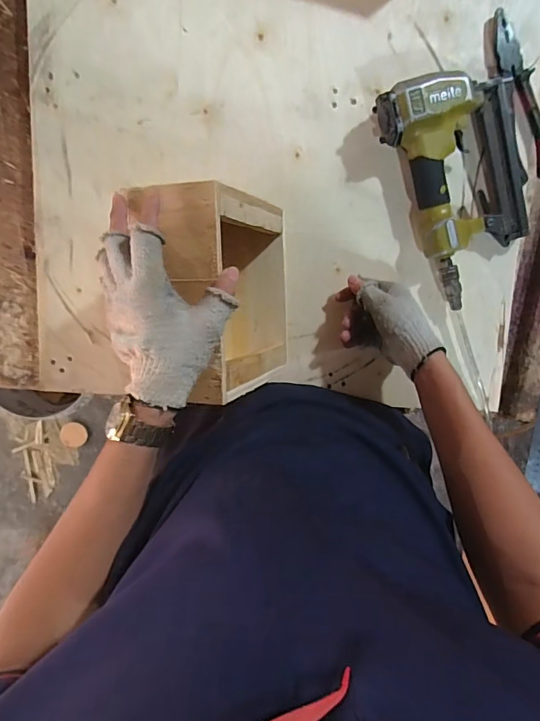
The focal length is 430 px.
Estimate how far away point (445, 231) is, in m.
0.497
